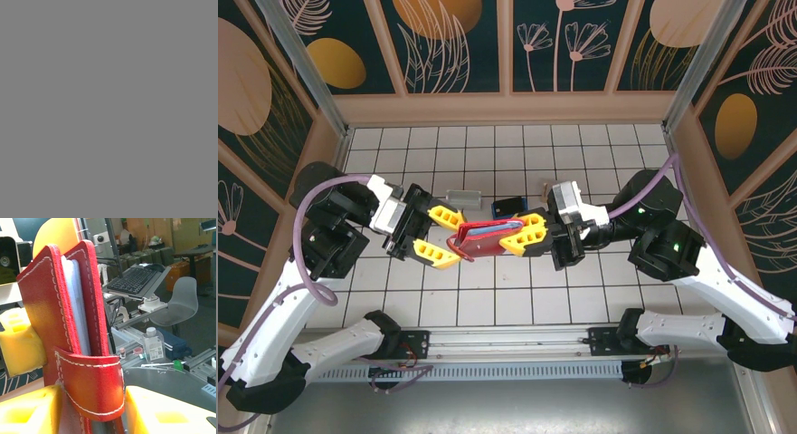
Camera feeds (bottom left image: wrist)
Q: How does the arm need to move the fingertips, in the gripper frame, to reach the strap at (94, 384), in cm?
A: right 0.0; up 1.4; back 0.8
